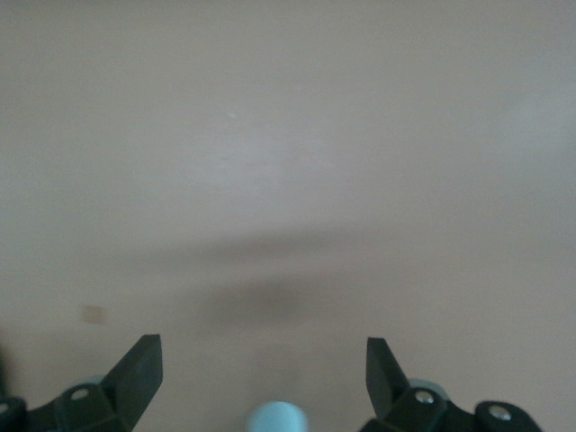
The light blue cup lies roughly 0.372 metres from the fingertips.
